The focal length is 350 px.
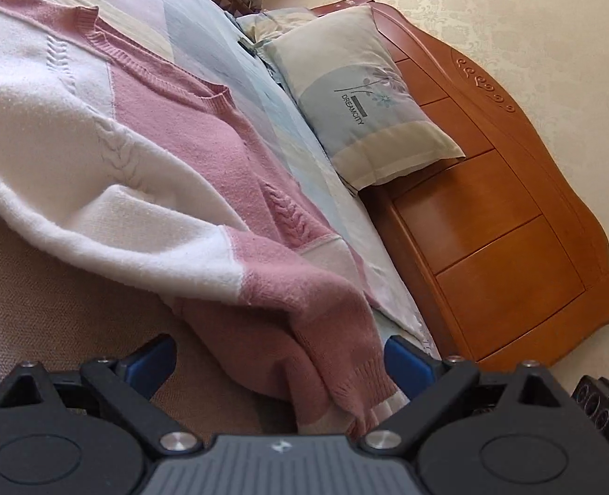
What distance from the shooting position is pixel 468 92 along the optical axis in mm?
1068

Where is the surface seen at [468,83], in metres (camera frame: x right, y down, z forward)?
(0.615, -0.605, 1.082)

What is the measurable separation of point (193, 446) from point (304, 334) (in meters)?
0.11

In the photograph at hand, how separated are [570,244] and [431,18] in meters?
1.20

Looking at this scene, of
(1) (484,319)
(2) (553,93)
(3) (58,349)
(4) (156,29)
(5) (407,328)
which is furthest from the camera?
(2) (553,93)

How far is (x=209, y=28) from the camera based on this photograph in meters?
0.71

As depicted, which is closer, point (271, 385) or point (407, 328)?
point (271, 385)

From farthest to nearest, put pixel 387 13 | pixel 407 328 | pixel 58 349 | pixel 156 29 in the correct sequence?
1. pixel 387 13
2. pixel 407 328
3. pixel 156 29
4. pixel 58 349

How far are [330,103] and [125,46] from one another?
0.71 m

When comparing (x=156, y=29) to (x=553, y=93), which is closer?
(x=156, y=29)

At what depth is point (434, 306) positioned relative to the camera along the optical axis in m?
0.86

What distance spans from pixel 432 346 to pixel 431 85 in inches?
35.84

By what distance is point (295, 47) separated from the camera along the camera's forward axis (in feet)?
3.29

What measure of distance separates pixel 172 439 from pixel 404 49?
1.51 meters

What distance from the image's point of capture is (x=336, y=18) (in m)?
0.98

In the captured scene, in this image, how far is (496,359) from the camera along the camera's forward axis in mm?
758

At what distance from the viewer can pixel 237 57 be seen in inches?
29.40

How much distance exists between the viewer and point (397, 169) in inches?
35.36

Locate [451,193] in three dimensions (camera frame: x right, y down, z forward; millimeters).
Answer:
(430, -159, 945)

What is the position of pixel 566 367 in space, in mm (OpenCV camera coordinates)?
(712, 313, 695)

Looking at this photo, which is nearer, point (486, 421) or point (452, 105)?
point (486, 421)

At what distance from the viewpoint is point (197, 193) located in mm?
197
